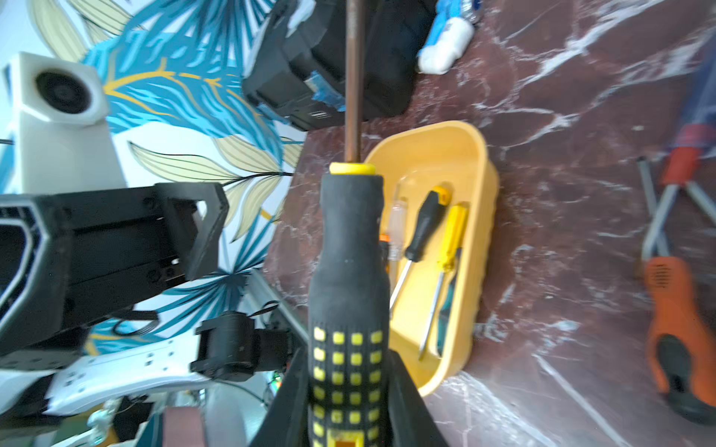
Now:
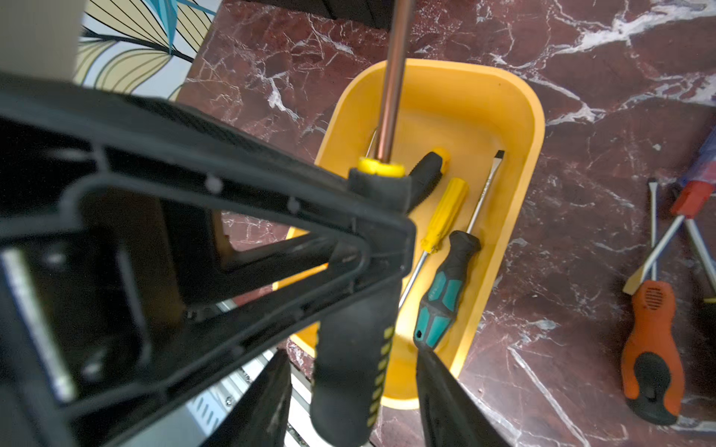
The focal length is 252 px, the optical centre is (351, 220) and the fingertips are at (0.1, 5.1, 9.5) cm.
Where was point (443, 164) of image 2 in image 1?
[440, 197]
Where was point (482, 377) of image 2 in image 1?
[513, 389]
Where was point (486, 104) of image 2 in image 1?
[462, 144]
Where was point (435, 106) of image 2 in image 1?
[431, 157]
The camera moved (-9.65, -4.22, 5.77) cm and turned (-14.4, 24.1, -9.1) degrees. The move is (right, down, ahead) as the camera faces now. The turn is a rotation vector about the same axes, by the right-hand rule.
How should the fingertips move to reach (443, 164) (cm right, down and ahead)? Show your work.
Same point in image 1: (440, 197)
Lens distortion: small
Without the rotation = (440, 197) rotated by (14.4, -24.1, 9.1) degrees = (340, 139)
Parallax in x = 340 - 443 = -103 px
Pixels from centre = 340 - 351 = -11 px
Depth = (focal length * move right - pixels from centre * move ahead) / parallax = (252 * (-9.65) - (-11) * 5.77) / (-103) = (-2431.8 - (-63.47)) / (-103) = -2368.33 / (-103) = 23.0 cm
Right of the camera ≈ 8.4 cm
Down from the camera ≈ -4.7 cm
From the fingertips = (right, down, depth) - fingertips = (8.4, -4.7, 23.0) - (0.1, 5.1, 9.5) = (8.3, -9.8, 13.5) cm
Between the fingers? no
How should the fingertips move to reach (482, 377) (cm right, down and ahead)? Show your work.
Same point in image 1: (513, 389)
Lens distortion: small
Without the rotation = (513, 389) rotated by (14.4, -24.1, 9.1) degrees = (363, 304)
Parallax in x = 363 - 482 = -119 px
Pixels from centre = 363 - 351 = 12 px
Depth = (focal length * move right - pixels from centre * move ahead) / parallax = (252 * (-9.65) - 12 * 5.77) / (-119) = (-2431.8 - 69.24) / (-119) = -2501.04 / (-119) = 21.0 cm
Right of the camera ≈ 11.0 cm
Down from the camera ≈ 12.3 cm
From the fingertips = (right, down, depth) - fingertips = (11.0, 12.3, 21.0) - (0.1, 5.1, 9.5) = (10.9, 7.2, 11.5) cm
Between the fingers? no
